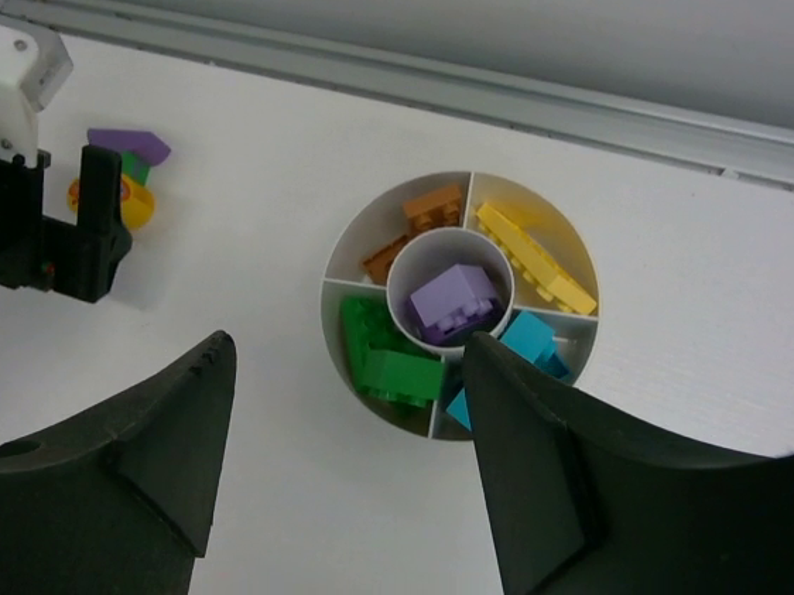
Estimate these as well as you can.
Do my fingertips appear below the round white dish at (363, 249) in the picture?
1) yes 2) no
1
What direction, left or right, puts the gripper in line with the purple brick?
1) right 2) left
1
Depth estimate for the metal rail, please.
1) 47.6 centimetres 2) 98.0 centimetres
1
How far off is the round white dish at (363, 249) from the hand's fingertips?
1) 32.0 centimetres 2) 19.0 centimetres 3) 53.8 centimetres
2
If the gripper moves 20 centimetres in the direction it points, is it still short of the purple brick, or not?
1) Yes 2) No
2
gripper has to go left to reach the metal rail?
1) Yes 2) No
2
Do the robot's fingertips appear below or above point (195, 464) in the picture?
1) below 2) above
2
